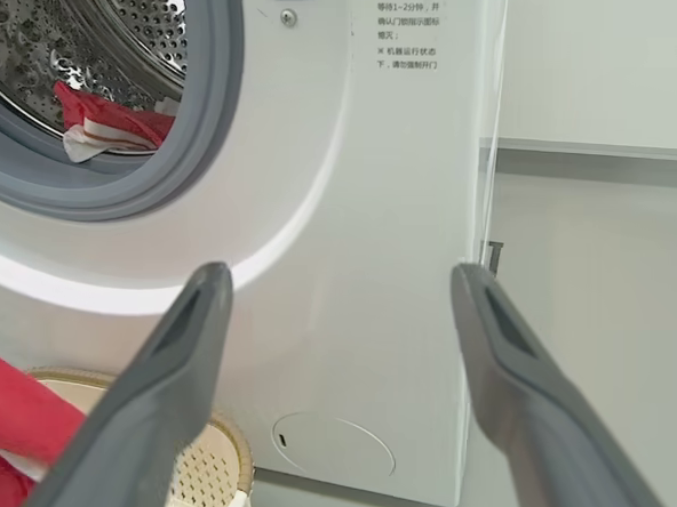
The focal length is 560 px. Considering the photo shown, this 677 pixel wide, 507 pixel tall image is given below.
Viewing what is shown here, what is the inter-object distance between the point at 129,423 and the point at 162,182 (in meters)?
0.313

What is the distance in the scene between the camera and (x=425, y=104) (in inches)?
10.96

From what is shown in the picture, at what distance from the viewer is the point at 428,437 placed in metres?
0.437

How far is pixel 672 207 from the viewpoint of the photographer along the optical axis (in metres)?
0.873

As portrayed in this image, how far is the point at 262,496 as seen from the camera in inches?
21.26

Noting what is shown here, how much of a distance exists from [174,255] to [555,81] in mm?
658

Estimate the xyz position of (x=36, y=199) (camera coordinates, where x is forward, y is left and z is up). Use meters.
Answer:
(0.406, 0.226, 0.041)

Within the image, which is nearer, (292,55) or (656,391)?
(292,55)

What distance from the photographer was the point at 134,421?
0.073 metres

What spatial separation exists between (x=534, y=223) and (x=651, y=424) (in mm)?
373

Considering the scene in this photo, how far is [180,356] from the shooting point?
84 millimetres

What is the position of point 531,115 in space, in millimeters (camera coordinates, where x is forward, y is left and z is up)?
(870, -293, 212)

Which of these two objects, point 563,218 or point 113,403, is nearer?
point 113,403

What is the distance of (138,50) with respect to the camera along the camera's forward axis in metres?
0.713

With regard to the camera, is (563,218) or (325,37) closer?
(325,37)

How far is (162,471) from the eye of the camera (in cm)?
7.5

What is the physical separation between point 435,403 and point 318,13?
10.92 inches

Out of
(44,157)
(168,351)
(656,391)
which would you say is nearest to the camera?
(168,351)

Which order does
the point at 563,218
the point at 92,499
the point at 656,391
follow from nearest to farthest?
the point at 92,499 < the point at 656,391 < the point at 563,218

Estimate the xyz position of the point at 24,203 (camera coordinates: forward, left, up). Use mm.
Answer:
(412, 238, 38)

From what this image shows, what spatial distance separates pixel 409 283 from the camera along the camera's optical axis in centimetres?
34.6

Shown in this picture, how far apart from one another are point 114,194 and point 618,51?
0.712 m

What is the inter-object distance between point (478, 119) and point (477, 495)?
0.388 metres
